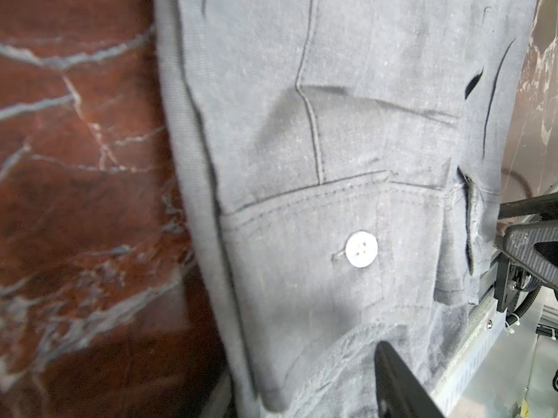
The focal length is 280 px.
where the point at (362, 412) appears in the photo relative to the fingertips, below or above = below
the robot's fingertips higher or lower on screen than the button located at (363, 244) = lower
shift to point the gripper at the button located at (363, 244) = right 0.021m, up 0.029m
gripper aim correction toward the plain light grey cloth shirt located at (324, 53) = right 0.006m, up 0.086m
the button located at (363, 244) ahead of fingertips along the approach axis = 0.021m
